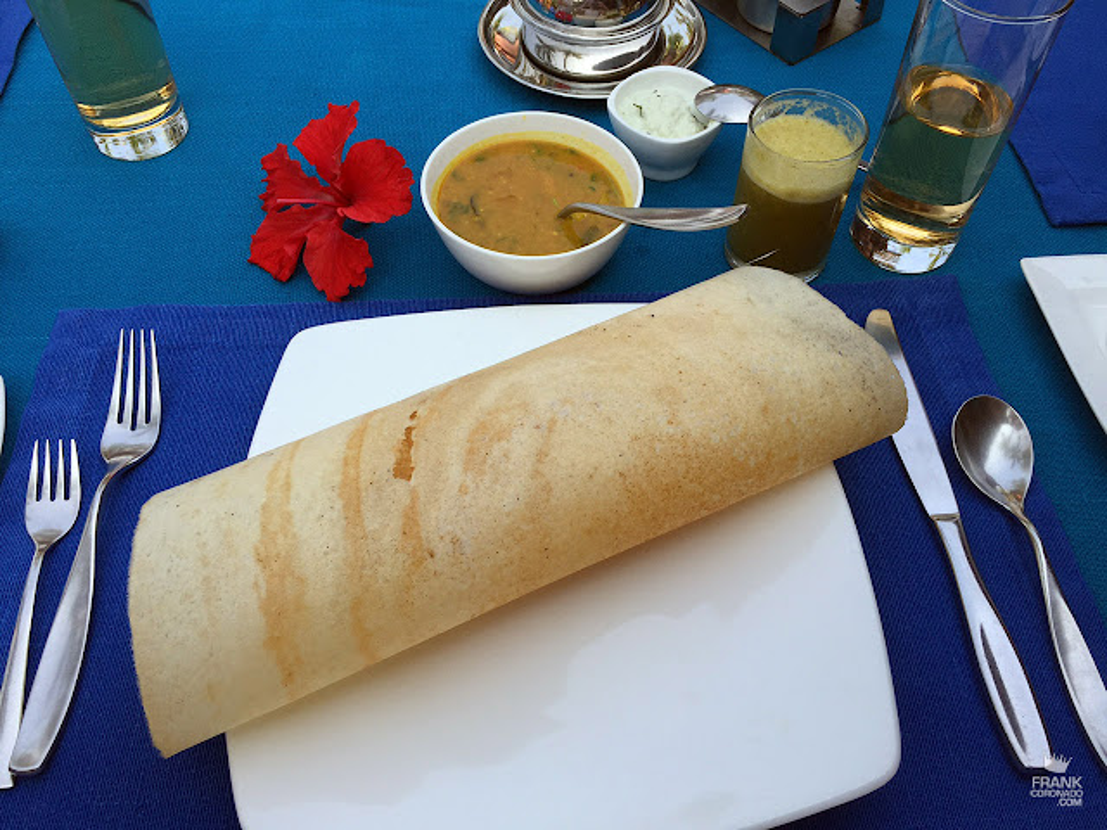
Query: If I'm looking through this camera, how far away is the crispy dosa crepe seen at [488, 491]? No need to be exact.
Result: 46 centimeters.
Query: Let me know the depth of the bowl of sambar seen at [528, 196]. No need to be exact.
Result: 61 centimeters.
Query: Which of these is closer to the viewer: the knife seen at [966, 571] or pixel [263, 671]?
Result: Pixel [263, 671].
Query: The white ceramic bowl seen at [543, 263] is how far from the camera? No need to be exact.
Result: 57 centimeters.
